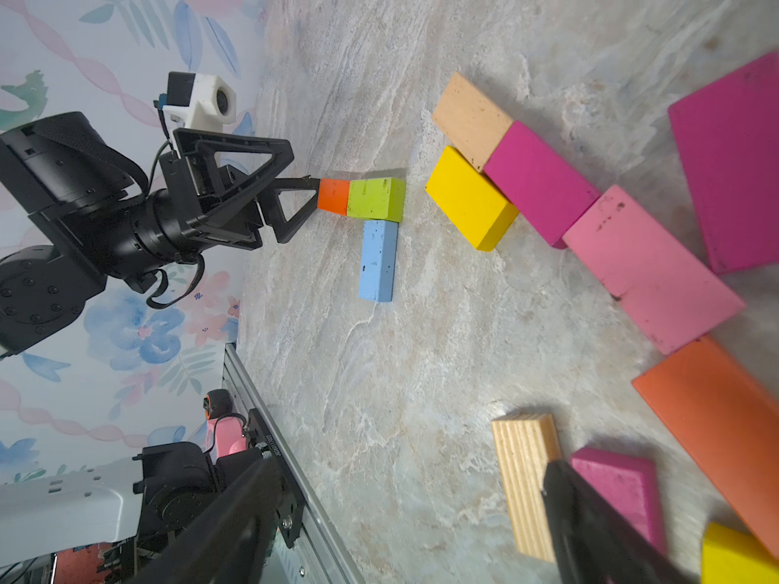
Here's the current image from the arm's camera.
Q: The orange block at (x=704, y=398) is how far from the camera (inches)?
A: 4.5 inches
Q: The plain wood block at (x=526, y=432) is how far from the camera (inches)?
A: 6.5 inches
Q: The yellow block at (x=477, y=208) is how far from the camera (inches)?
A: 7.5 inches
